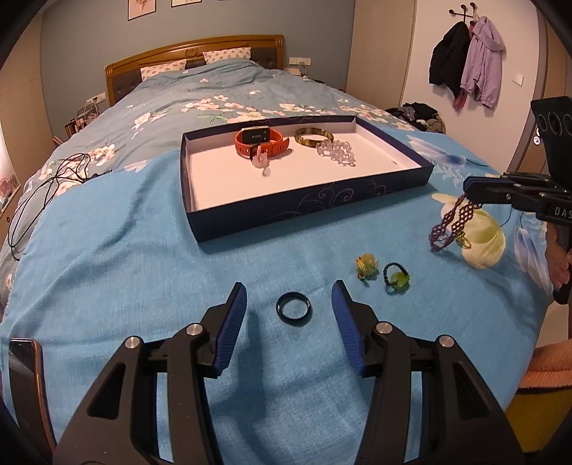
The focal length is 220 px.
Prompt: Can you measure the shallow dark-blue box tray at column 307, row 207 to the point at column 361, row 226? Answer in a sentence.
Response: Measured point to point, the shallow dark-blue box tray at column 307, row 207 and the point at column 361, row 226 are 0.054 metres apart.

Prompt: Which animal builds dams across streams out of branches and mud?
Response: Beavers build dams out of branches and mud.

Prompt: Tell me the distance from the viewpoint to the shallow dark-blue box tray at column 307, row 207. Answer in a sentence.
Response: The depth of the shallow dark-blue box tray at column 307, row 207 is 0.195 metres.

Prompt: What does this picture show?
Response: It shows a bedroom where small trinkets lie on a blue cloth and in a shallow dark-edged box, with black gripper jaws reaching in from the bottom and another black gripper at the right.

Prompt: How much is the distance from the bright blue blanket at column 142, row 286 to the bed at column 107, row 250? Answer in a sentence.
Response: The Euclidean distance from the bright blue blanket at column 142, row 286 to the bed at column 107, row 250 measures 0.062 metres.

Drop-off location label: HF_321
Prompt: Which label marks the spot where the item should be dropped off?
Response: HF_321

